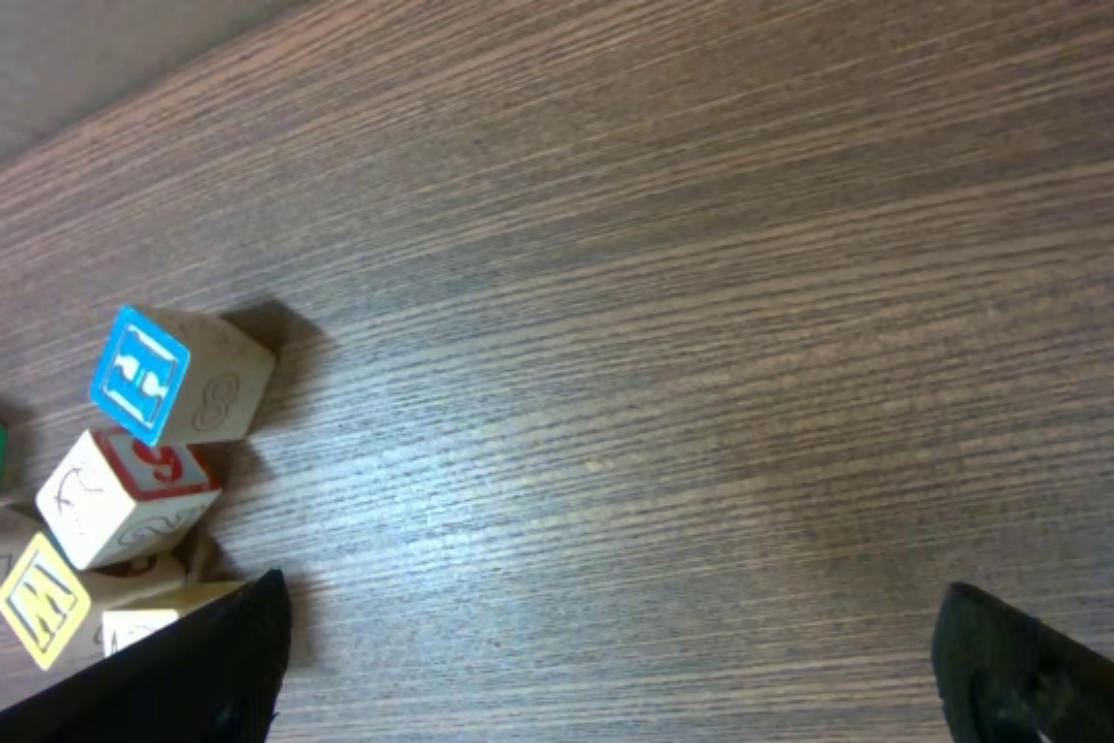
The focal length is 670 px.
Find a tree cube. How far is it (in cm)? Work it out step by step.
Location: (186, 370)
Opposite edges: (158, 442), (205, 314)
Apparent size = √((205 - 158)² + (442 - 314)²) = 136 px
Real size ≈ 3.8 cm
Depth = focal length × real size / apparent size = 670 × 3.8 / 136 = 18.7 cm
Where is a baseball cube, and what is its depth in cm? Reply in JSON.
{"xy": [52, 599], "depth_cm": 18.9}
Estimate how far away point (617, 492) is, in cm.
17.1
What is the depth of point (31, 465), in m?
0.236
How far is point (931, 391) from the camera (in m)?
0.150
